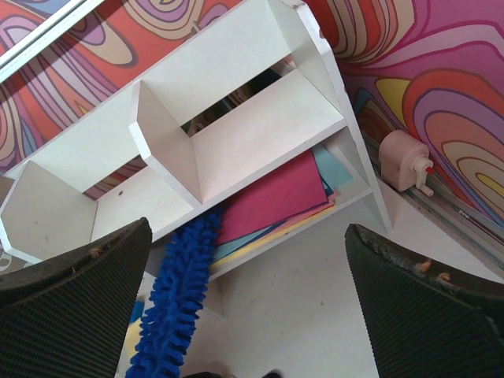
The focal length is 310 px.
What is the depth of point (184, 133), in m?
0.434
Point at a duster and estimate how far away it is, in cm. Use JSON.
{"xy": [176, 298], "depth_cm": 37.6}
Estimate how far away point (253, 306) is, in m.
0.531
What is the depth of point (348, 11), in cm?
43.6
